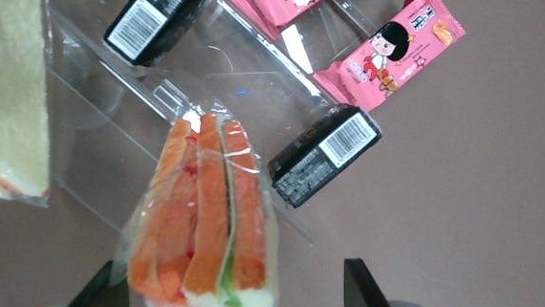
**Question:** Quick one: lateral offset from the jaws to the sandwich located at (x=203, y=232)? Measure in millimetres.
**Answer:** left: 12mm

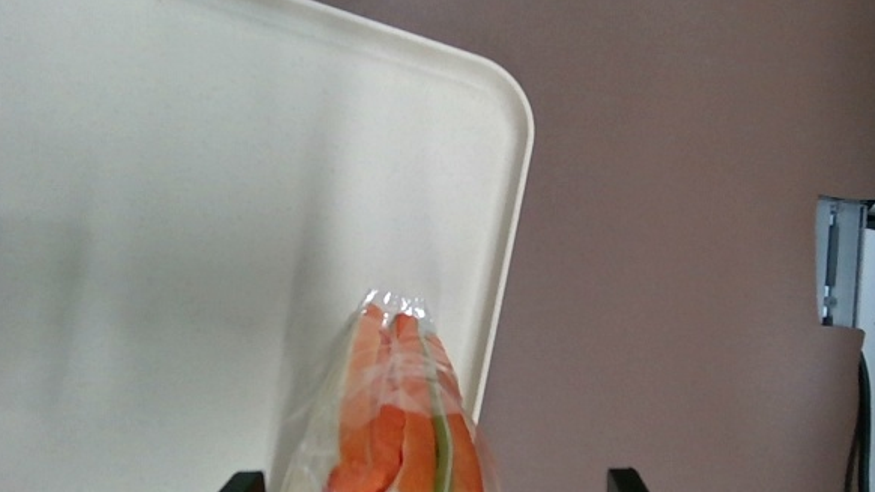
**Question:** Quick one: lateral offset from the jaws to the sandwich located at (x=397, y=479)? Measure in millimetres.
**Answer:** left: 14mm

